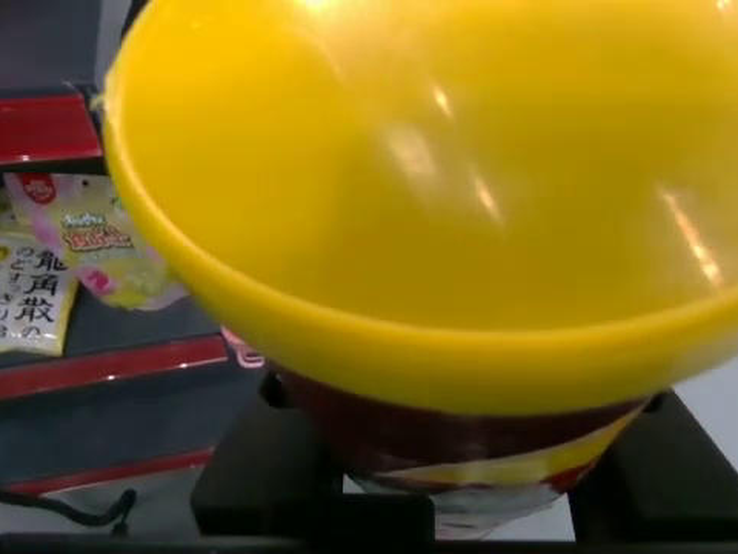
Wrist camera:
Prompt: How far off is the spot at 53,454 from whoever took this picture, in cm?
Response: Maybe 100.2 centimeters.

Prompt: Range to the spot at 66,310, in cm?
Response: About 70.0 centimeters from the camera.

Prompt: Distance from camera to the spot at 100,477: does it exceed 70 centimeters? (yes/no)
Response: Yes.

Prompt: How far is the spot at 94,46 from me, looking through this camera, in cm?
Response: Roughly 35.9 centimeters from the viewpoint.

